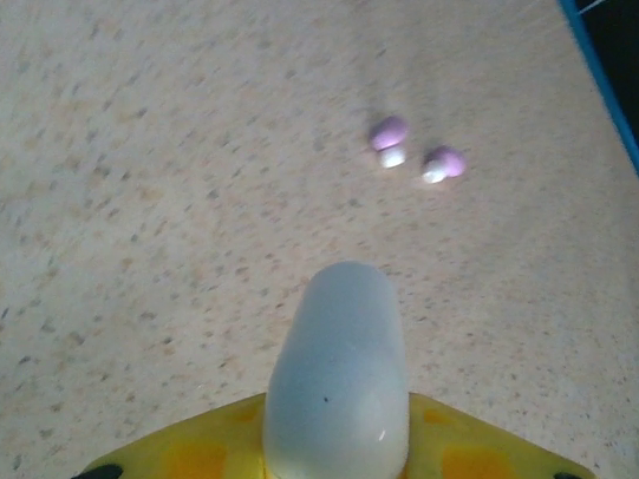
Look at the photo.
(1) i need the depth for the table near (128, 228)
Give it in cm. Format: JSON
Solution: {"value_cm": 15.8}
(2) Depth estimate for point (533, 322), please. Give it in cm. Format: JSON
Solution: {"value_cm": 29.0}
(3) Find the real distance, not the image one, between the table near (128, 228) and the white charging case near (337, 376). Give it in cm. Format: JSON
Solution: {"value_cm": 12.0}
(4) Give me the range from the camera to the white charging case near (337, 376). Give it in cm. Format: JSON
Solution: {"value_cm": 6.2}
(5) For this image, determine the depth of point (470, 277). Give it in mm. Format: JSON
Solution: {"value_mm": 263}
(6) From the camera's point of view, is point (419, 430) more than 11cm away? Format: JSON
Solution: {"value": false}
